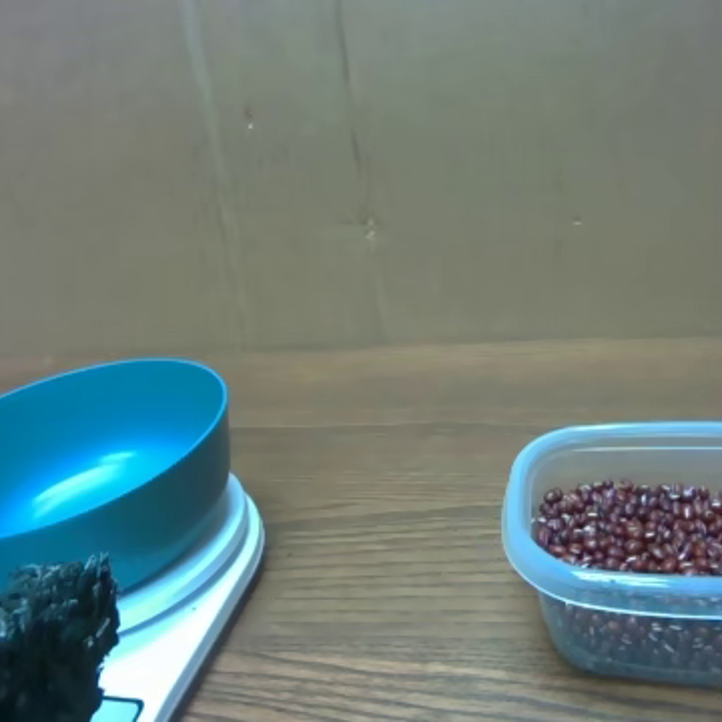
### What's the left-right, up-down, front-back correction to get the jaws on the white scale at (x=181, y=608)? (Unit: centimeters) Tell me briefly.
12.6 cm left, 17.4 cm down and 16.6 cm forward.

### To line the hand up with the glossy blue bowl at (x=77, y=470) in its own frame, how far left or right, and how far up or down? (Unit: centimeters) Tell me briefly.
Go 22.2 cm left and 15.6 cm down.

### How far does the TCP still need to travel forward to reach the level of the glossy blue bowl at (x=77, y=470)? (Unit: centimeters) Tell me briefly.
25.9 cm or so.

